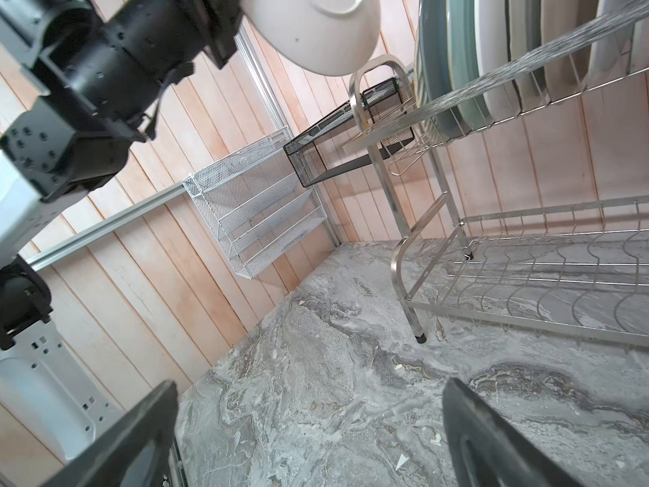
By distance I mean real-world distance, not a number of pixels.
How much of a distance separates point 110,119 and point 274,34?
159 millimetres

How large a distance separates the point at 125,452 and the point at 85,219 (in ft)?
2.65

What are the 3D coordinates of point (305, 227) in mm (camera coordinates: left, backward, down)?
(68, -901, -51)

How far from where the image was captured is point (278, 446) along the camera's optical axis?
436 mm

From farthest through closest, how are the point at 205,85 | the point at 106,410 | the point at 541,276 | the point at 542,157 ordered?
the point at 205,85, the point at 542,157, the point at 541,276, the point at 106,410

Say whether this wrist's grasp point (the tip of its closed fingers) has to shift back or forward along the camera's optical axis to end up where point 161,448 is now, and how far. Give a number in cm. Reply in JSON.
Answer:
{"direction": "back", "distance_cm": 2.2}

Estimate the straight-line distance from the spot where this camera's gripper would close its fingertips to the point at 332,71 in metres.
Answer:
0.27

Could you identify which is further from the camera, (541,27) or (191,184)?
(191,184)

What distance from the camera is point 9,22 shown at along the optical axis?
197 mm

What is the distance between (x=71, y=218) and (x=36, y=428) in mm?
464

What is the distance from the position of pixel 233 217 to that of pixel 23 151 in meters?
0.54

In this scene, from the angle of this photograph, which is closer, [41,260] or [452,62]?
[452,62]

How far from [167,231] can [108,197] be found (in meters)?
0.16

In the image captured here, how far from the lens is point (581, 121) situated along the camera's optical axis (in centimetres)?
47.0

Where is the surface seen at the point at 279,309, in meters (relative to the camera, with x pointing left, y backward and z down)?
(0.145, -0.837, 0.189)

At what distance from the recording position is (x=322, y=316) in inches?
27.12

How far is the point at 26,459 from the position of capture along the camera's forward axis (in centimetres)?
59.4

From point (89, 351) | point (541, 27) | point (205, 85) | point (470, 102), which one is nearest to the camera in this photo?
point (541, 27)

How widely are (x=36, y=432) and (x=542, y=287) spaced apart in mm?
1083

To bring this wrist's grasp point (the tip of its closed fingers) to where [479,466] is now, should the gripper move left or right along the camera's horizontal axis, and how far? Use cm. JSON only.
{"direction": "right", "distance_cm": 5.0}

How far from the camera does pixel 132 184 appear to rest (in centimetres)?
70.5

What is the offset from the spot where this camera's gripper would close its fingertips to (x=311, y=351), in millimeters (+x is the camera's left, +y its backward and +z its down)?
(28, -498, 170)

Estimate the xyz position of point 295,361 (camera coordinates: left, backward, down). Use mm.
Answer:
(65, -591, 240)

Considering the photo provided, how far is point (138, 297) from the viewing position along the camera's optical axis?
0.72 meters

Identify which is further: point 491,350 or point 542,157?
point 542,157

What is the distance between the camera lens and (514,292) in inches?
18.44

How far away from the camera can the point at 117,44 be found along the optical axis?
8.06 inches
